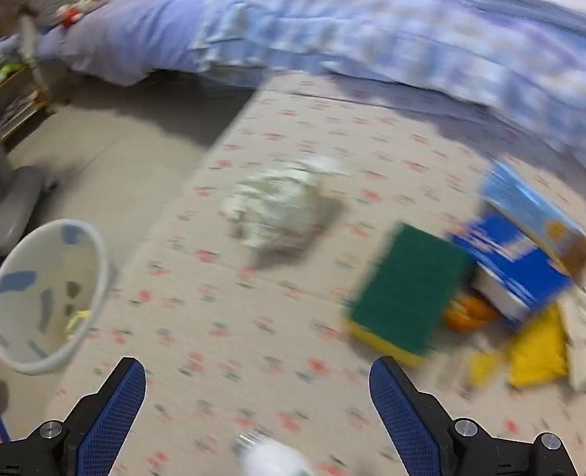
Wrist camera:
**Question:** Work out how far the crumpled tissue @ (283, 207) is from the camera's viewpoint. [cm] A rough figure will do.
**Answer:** 24cm

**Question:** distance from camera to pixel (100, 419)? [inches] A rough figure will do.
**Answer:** 3in

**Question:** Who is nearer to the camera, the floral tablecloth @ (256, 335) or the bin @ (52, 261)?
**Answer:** the floral tablecloth

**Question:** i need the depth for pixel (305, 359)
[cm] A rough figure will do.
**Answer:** 22cm

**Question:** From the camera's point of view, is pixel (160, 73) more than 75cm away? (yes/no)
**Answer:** yes

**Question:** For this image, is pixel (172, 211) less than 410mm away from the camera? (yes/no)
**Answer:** yes

